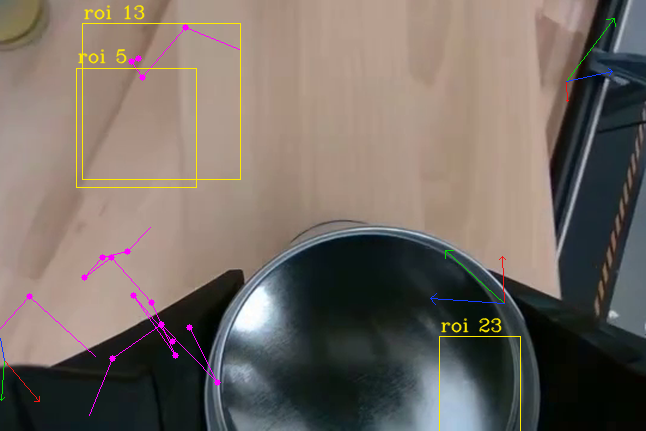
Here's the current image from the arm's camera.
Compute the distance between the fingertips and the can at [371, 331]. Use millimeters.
about 23 millimeters

